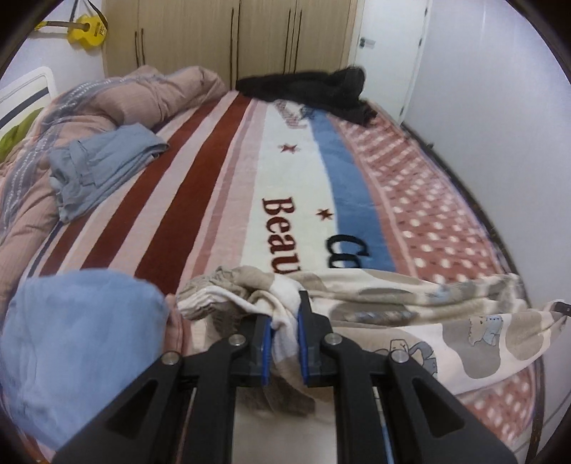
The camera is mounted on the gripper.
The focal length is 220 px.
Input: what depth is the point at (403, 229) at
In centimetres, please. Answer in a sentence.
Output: The camera is 33.9 centimeters from the point at (403, 229).
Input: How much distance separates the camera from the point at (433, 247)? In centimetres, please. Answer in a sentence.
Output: I'd say 31.5 centimeters.
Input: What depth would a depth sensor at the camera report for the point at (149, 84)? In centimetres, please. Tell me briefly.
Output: 48.9 centimeters or so.
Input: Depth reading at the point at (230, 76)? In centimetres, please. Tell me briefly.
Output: Approximately 133.1 centimeters.
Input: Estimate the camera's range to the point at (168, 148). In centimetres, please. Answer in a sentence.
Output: That's 48.7 centimeters.
